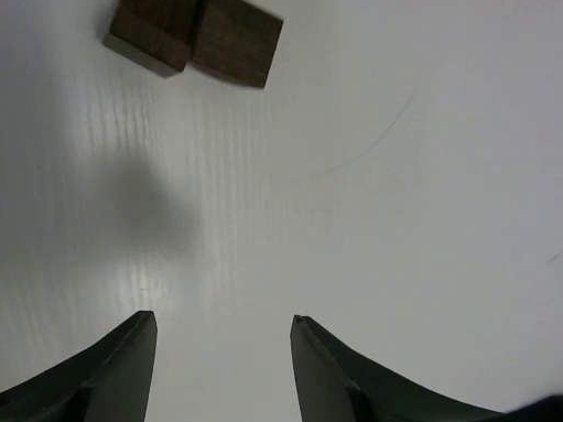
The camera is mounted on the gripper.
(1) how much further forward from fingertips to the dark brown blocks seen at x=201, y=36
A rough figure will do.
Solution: 0.10m
